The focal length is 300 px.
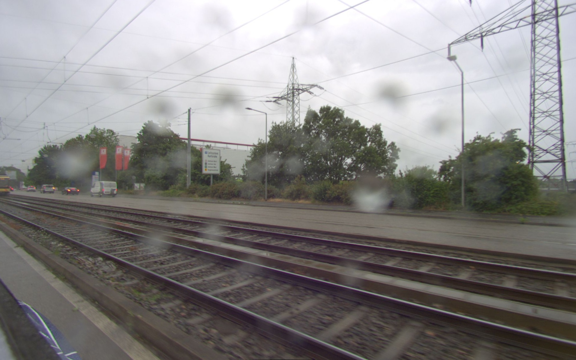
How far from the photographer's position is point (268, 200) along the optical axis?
30.0 meters

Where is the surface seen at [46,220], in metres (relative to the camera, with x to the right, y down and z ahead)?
(-11.88, 1.99, 14.97)

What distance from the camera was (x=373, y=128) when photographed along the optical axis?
3617cm

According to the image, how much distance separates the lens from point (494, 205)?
1714 cm

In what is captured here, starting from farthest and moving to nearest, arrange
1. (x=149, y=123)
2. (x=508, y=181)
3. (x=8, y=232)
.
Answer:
1. (x=149, y=123)
2. (x=508, y=181)
3. (x=8, y=232)

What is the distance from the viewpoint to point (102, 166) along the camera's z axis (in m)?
63.0

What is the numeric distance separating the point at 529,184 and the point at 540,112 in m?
17.3

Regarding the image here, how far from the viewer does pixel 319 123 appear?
36.5 m

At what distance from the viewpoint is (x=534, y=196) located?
16.5 m

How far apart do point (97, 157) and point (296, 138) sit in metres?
54.0

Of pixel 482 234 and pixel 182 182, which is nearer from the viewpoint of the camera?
pixel 482 234

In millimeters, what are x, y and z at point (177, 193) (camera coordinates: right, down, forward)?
(-14706, 2007, 41369)

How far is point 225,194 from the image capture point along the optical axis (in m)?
33.1

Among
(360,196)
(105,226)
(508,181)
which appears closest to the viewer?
(105,226)

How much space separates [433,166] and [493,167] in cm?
395

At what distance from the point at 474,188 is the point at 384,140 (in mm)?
17819

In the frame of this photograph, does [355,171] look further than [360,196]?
Yes

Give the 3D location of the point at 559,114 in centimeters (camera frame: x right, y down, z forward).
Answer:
(2729, -618, 2962)

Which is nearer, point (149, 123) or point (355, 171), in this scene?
point (355, 171)

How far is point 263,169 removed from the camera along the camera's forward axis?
36.0 m

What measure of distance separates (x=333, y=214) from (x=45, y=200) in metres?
34.2

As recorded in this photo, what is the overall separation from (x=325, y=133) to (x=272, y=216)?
19.2 meters

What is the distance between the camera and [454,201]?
19121 mm
